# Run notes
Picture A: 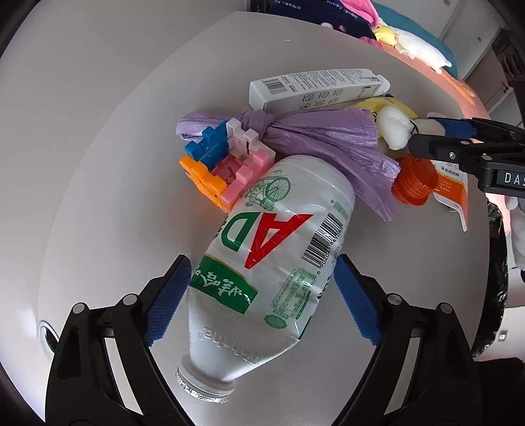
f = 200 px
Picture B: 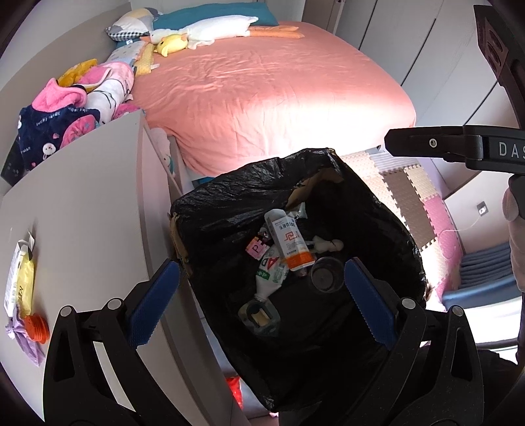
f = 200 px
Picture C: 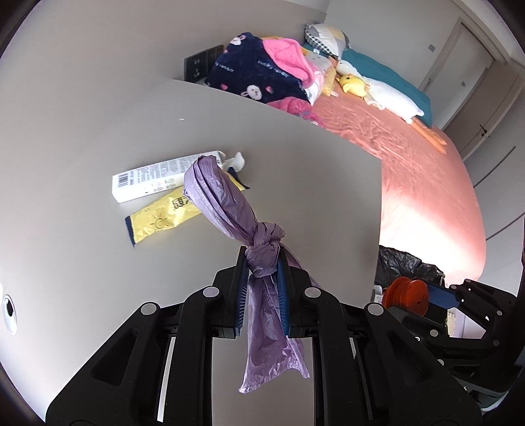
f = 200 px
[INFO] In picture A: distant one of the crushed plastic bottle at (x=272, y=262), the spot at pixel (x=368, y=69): the spot at pixel (x=368, y=69)
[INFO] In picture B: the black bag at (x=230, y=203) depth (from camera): 13.5in
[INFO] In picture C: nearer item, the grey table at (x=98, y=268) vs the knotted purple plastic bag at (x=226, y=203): the knotted purple plastic bag
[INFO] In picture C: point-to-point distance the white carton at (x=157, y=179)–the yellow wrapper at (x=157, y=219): 1.9in
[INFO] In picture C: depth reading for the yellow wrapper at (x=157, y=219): 7.4in
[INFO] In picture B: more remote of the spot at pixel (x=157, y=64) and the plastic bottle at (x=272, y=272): the spot at pixel (x=157, y=64)
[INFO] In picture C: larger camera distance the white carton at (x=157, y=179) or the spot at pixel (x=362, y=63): the spot at pixel (x=362, y=63)
